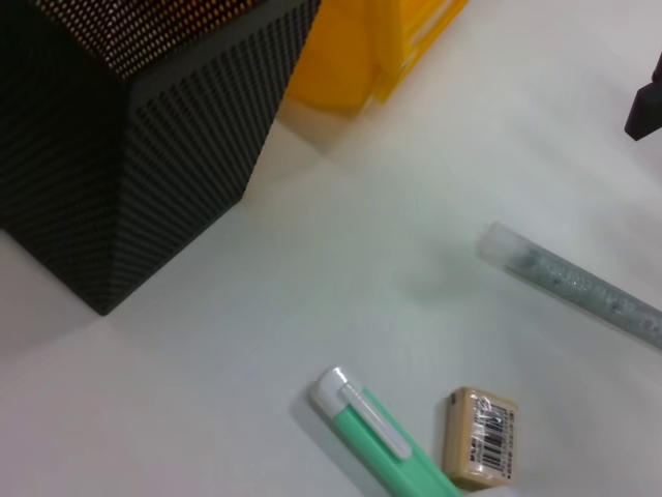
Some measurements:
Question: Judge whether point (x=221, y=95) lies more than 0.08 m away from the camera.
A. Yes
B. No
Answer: A. Yes

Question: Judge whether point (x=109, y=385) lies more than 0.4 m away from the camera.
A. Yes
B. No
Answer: B. No

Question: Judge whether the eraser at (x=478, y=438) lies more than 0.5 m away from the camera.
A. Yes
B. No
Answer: B. No

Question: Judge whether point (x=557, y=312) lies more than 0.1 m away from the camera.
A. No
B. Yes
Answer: B. Yes

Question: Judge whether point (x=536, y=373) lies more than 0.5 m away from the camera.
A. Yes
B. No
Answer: B. No

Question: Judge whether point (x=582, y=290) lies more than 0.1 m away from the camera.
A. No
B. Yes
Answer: B. Yes

